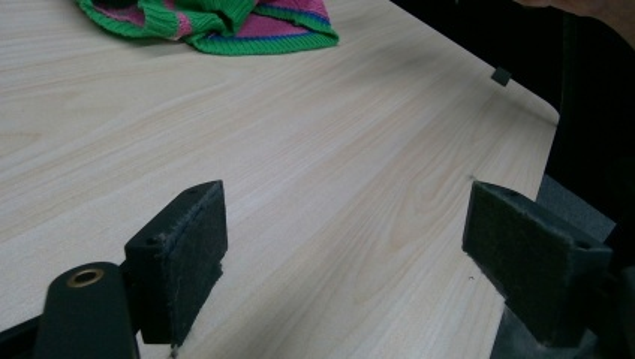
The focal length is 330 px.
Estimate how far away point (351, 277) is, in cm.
16.5
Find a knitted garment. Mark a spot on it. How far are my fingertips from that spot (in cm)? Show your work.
Where the fingertips would meet: at (345, 201), depth ≈ 11.4 cm
Knitted garment: at (234, 27), depth ≈ 25.6 cm
Forward = object depth - fingertip depth = 25.6 - 11.4 = 14.2 cm
Right of the fingertips ≈ -7.5 cm
Down from the fingertips ≈ -12.8 cm
Distance = sqrt(forward^2 + right^2 + down^2) = sqrt(14.2^2 + (-7.5)^2 + (-12.8)^2) = 20.5 cm
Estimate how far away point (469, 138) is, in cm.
28.8
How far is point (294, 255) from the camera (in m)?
0.163
